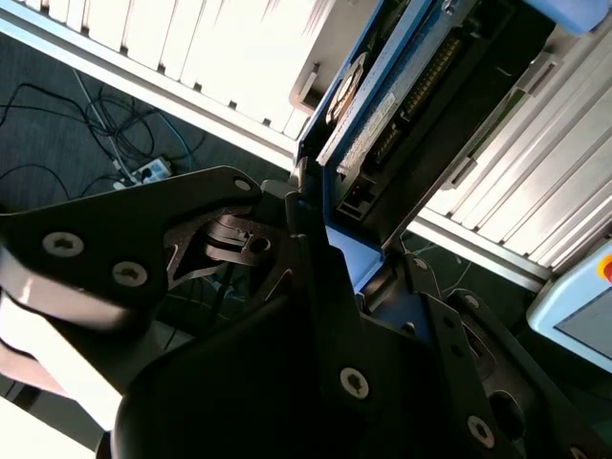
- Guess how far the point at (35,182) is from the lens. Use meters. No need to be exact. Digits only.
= 1.43
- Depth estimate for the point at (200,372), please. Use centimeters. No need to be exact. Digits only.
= 6
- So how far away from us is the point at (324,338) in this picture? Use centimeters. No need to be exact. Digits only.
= 7
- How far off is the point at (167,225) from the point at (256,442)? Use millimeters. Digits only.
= 49
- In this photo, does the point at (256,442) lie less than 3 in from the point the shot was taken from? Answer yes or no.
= Yes.
